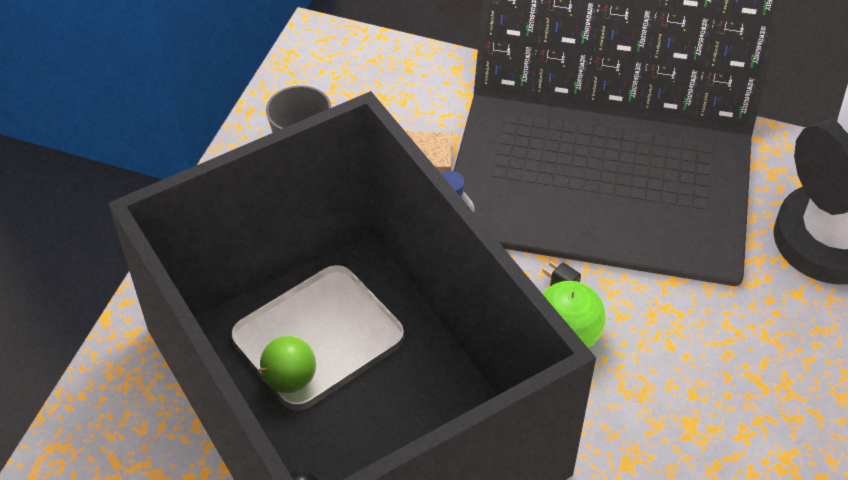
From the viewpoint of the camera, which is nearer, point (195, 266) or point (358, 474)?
point (358, 474)

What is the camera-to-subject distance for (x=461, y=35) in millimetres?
2702

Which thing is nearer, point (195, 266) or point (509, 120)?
point (195, 266)

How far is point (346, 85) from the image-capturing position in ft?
5.30

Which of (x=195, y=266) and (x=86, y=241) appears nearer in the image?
(x=195, y=266)

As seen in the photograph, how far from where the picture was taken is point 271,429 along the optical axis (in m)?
1.28

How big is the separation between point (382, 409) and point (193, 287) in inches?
9.81

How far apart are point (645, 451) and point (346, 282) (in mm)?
388

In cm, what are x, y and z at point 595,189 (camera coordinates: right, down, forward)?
(21.0, -6.2, 148.3)

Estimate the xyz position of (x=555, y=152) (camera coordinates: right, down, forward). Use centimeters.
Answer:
(16.5, -11.0, 152.3)

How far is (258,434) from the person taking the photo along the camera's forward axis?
1.03 meters

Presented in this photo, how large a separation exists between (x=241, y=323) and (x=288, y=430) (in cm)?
14.5

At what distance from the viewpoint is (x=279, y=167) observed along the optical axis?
127.9 centimetres

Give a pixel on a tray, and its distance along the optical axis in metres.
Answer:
(328, 328), 1.362 metres

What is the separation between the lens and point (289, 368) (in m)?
1.26

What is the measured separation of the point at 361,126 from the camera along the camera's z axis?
1306 millimetres

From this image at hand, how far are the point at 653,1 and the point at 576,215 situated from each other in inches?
10.90

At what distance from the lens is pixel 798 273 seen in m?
1.42
